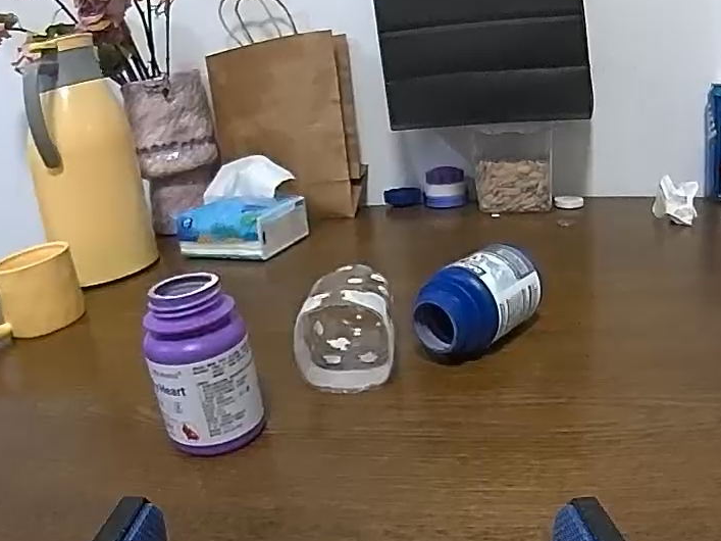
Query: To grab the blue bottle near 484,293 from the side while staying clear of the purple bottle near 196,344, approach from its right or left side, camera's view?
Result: right
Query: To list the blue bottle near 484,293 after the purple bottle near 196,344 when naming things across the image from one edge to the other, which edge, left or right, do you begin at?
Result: left
